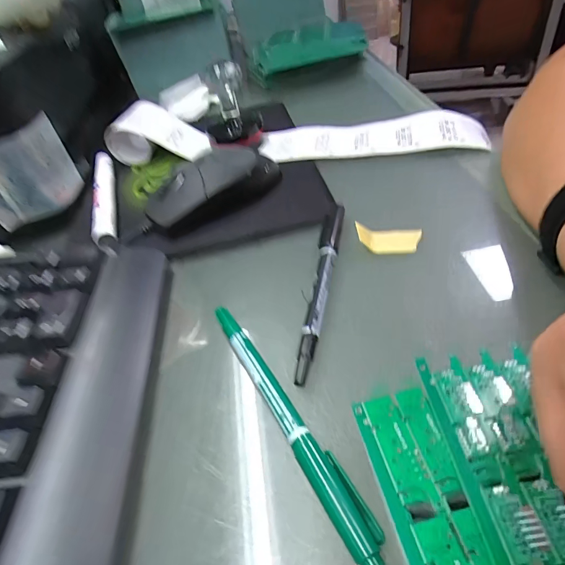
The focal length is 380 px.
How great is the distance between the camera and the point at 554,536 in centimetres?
11.5

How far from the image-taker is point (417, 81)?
1.838 m

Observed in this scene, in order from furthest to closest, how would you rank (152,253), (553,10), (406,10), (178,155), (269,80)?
1. (553,10)
2. (406,10)
3. (269,80)
4. (178,155)
5. (152,253)

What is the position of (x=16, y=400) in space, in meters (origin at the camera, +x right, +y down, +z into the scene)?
(-0.114, 0.050, 0.165)

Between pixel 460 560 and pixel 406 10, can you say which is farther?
pixel 406 10

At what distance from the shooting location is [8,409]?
16.3 cm

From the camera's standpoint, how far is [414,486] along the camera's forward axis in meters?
0.131

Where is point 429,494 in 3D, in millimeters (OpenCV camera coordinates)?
(49, 71, 129)

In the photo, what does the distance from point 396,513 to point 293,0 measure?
0.713m

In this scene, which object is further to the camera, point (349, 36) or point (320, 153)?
point (349, 36)

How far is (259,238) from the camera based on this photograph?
276 millimetres

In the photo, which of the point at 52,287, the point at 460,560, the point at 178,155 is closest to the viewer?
the point at 460,560

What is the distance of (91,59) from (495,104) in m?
1.963

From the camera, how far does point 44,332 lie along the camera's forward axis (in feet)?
0.634

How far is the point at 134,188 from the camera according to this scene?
13.89 inches

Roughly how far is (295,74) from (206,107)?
12.3 cm

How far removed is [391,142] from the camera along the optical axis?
339mm

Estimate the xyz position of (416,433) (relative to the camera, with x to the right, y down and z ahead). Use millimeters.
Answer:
(50, 56, 143)

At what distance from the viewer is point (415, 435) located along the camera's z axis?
14.3 centimetres

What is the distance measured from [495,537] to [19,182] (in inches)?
13.73

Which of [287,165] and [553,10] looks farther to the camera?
[553,10]

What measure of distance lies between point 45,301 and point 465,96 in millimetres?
2069

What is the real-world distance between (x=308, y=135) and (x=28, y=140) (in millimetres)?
230
